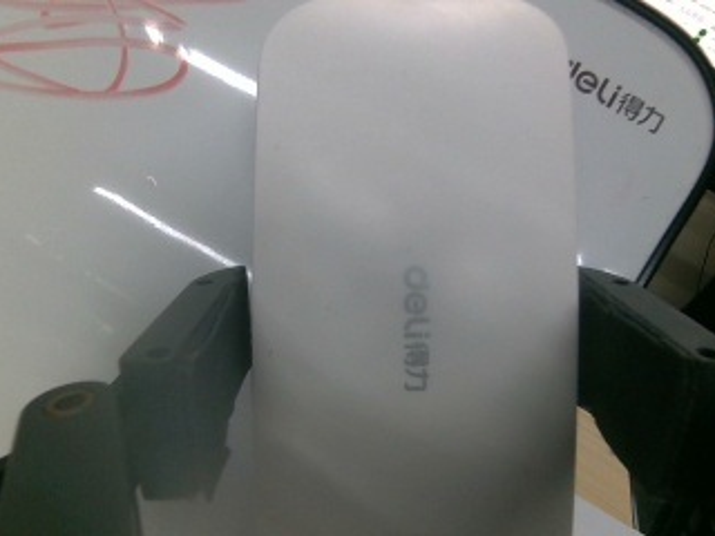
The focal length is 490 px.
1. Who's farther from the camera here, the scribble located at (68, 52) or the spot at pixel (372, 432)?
the scribble located at (68, 52)
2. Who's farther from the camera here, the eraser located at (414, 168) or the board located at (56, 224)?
the board
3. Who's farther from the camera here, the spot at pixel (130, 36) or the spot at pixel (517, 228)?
the spot at pixel (130, 36)
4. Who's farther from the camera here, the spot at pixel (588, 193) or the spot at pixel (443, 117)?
the spot at pixel (588, 193)
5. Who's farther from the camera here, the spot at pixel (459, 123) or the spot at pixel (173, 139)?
the spot at pixel (173, 139)
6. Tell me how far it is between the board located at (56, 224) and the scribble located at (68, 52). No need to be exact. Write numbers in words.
forty-four millimetres
